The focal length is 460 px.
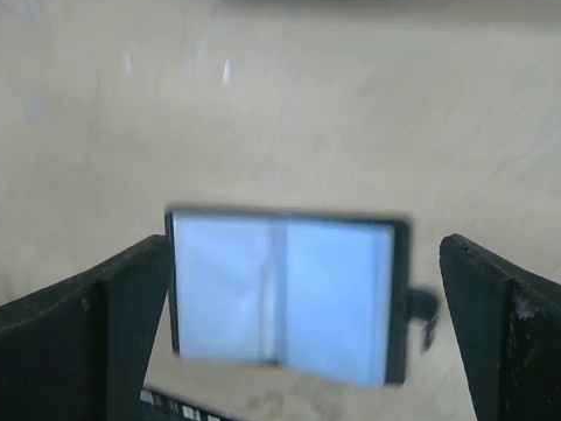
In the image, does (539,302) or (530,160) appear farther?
(530,160)

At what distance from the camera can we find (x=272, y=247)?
0.29m

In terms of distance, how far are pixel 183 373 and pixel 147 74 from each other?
0.680 feet

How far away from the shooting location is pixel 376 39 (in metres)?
0.25

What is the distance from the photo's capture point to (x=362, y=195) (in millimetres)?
270

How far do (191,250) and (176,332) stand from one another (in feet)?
0.20

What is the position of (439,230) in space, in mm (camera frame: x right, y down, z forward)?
(92, 11, 260)

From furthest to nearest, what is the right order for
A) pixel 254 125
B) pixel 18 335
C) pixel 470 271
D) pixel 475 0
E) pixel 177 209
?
pixel 177 209, pixel 254 125, pixel 475 0, pixel 470 271, pixel 18 335

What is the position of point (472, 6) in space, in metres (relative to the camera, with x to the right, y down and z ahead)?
(0.103, -0.109, 0.234)

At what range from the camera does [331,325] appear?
285 mm

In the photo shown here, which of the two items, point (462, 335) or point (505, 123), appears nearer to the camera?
point (462, 335)

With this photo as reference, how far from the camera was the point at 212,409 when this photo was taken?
0.33 metres

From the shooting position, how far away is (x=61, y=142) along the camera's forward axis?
32.9 cm

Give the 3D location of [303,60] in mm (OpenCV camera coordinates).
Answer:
(14, -89, 267)

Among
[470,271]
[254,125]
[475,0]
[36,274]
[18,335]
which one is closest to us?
[18,335]

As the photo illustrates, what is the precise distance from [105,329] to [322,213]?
0.616 feet

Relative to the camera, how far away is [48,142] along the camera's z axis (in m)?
0.33

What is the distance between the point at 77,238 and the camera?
13.33 inches

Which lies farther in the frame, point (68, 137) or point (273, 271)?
point (68, 137)

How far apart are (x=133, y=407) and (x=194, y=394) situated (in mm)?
225

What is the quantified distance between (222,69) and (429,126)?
0.428 ft

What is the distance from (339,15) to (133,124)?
0.15 metres

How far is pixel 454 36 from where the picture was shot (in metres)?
0.24
